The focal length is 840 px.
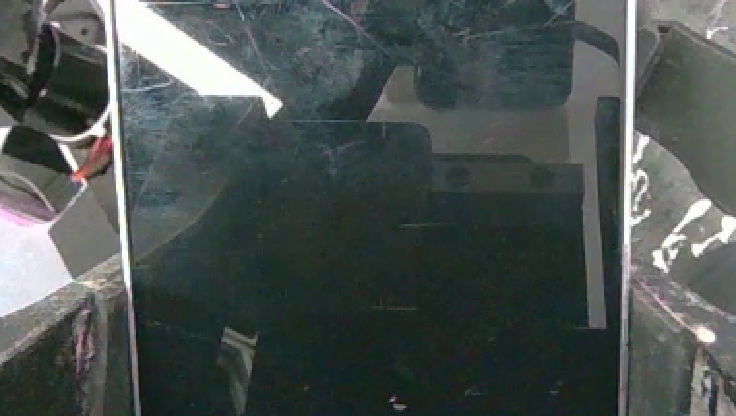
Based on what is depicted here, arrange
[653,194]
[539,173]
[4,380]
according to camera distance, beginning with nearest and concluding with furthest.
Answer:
1. [4,380]
2. [539,173]
3. [653,194]

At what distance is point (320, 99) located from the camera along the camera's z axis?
0.355 ft

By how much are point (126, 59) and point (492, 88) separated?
4.7cm

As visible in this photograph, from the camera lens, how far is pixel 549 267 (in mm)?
112

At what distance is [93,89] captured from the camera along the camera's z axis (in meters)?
0.52

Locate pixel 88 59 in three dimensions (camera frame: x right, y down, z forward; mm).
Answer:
(-168, -91, 516)

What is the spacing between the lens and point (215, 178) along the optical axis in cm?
11.3

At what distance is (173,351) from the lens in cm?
12.0

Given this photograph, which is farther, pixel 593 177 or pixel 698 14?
pixel 698 14

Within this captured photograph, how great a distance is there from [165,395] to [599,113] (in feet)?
0.23

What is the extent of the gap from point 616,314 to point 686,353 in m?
0.02

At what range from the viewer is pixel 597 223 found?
0.11 metres

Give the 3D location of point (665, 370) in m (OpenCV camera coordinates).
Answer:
(0.037, 0.020, 0.102)

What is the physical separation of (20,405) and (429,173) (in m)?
0.05

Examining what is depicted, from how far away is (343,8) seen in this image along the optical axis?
0.343ft

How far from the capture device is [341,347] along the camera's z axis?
118mm

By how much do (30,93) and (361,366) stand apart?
42.7 cm

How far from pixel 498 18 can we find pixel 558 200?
0.99 inches

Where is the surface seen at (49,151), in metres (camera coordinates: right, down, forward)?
(-0.210, -0.038, 0.571)

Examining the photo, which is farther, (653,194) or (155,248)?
(653,194)

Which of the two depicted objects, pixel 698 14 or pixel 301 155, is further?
pixel 698 14

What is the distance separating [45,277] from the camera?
0.55 metres

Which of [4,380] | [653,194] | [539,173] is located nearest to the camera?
[4,380]
